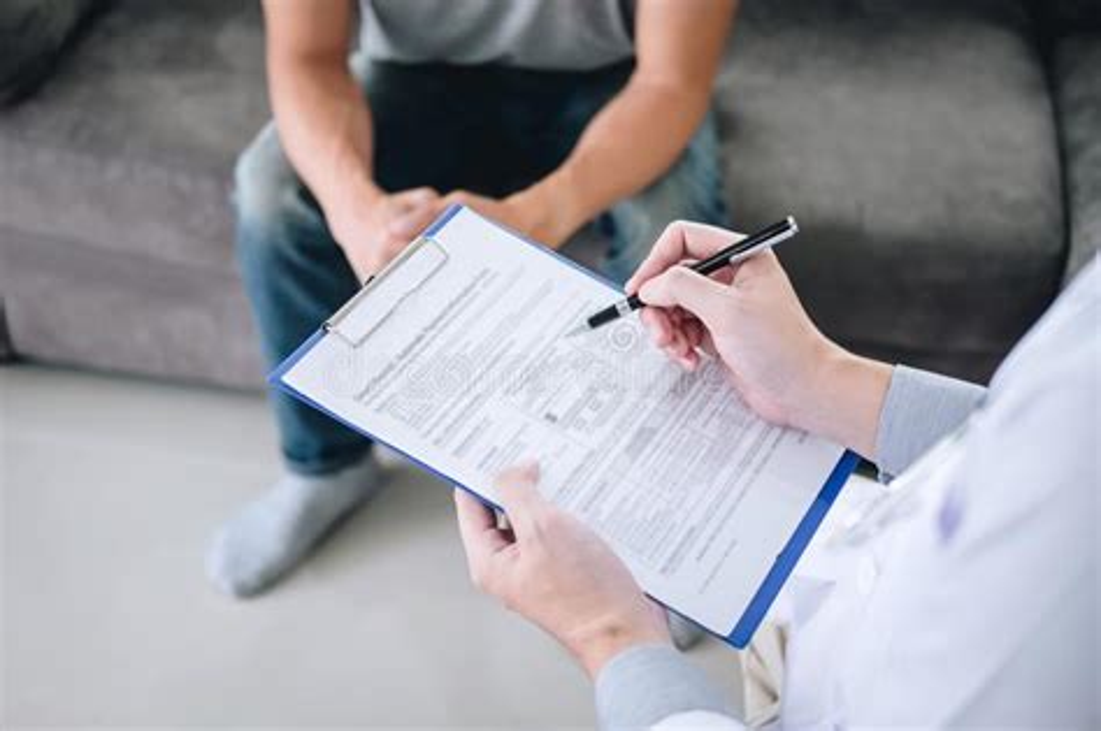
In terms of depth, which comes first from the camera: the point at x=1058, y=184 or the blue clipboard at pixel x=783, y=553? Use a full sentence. Between the blue clipboard at pixel x=783, y=553 and the point at x=1058, y=184, the nearer to the camera turns out to be the blue clipboard at pixel x=783, y=553.
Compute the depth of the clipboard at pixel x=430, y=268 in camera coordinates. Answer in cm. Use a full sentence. The clipboard at pixel x=430, y=268 lies at roughly 91.3 cm from the camera.
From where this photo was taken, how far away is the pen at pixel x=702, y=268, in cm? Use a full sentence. In camera coordinates, the pen at pixel x=702, y=268 has a depth of 87.6 cm.
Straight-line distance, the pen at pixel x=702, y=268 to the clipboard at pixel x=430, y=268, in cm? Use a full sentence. The direct distance between the pen at pixel x=702, y=268 and the clipboard at pixel x=430, y=268 works out to 16.2 cm.
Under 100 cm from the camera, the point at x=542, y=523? yep
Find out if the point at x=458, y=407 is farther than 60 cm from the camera yep
